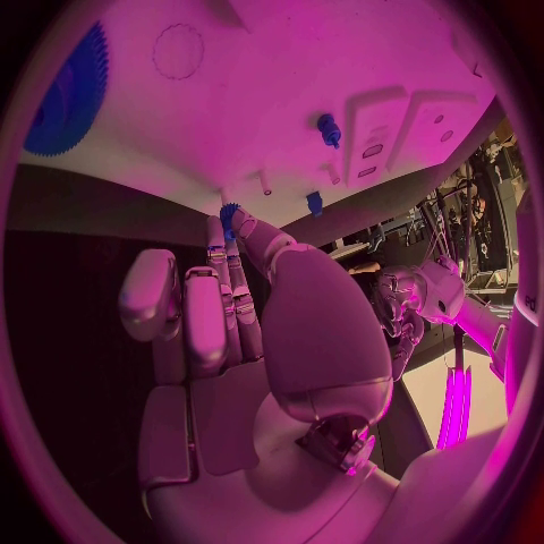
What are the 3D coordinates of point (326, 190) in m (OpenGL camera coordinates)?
(0.082, 0.089, -0.191)

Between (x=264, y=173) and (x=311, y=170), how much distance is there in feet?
0.170

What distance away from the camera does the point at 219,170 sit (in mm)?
110

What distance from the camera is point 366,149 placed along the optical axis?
0.363ft

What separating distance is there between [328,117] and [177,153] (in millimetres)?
107

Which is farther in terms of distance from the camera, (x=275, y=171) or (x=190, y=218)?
(x=190, y=218)

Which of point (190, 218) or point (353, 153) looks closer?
point (353, 153)

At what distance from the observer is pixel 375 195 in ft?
0.795

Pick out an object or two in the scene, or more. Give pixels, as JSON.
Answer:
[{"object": "small blue gear", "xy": [231, 214]}]

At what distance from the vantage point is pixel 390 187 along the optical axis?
21.7 cm

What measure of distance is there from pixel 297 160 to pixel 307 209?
11.4 cm

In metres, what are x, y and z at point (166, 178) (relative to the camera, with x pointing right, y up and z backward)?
(-0.078, 0.057, -0.094)

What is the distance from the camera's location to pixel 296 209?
223 mm

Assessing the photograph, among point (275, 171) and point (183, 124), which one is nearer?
point (183, 124)

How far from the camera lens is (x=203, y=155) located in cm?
9.1

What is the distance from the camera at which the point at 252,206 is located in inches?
7.18

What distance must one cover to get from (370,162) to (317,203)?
0.078m

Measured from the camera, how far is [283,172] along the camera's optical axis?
0.138 metres
